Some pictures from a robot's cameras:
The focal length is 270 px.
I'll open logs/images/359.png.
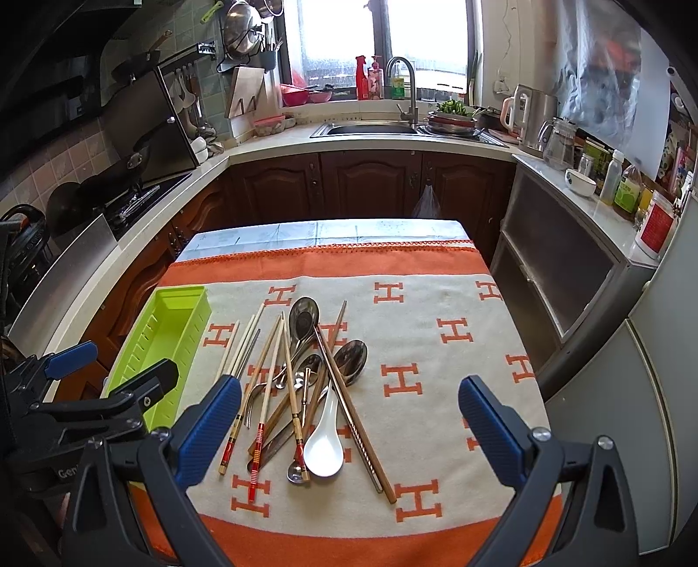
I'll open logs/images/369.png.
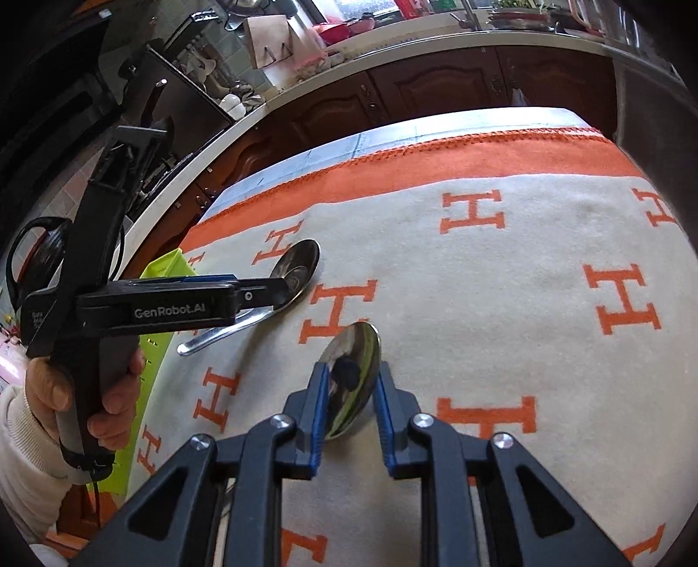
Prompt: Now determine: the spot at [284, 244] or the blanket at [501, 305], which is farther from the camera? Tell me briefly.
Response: That would be the spot at [284, 244].

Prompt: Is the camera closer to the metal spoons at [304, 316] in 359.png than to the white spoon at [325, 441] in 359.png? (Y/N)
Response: N

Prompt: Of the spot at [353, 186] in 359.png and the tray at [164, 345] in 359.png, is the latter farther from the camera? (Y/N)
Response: N

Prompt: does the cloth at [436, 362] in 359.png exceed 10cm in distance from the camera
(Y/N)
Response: Y

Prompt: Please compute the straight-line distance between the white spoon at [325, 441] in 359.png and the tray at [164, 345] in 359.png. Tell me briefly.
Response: Best guess: 30.5cm.

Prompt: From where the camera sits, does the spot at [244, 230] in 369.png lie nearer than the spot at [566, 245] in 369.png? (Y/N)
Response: N

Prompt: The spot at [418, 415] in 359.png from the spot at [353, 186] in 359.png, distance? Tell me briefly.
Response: Roughly 85.5cm.

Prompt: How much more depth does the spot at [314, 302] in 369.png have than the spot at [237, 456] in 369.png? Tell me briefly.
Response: Depth difference is 11.5cm.

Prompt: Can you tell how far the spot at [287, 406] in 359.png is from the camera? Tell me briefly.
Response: I'd say 29.2cm.

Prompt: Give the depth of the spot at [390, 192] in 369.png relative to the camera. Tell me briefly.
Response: That's 21.7cm.

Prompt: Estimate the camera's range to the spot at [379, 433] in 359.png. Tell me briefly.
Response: Maybe 26.7cm.

